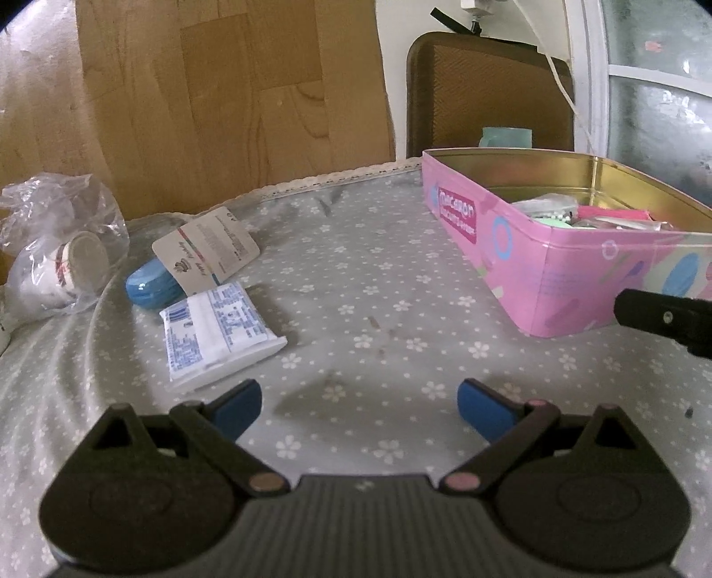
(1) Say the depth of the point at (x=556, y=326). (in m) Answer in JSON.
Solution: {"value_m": 0.172}
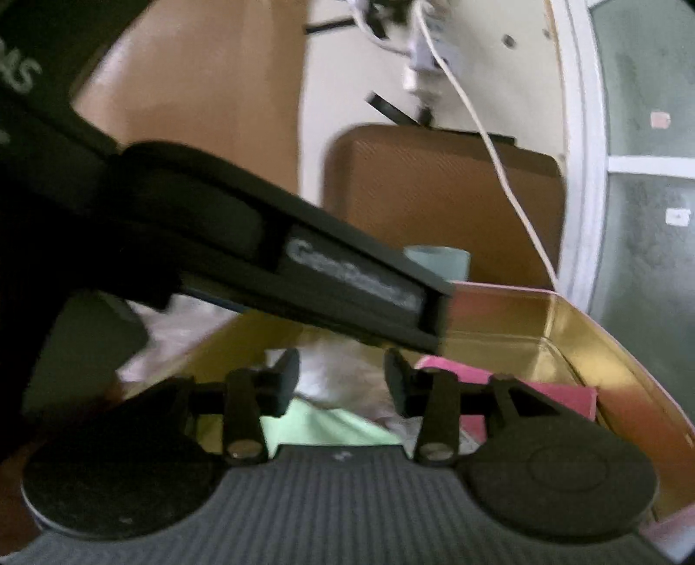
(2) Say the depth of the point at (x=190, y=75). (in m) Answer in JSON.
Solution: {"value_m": 0.349}
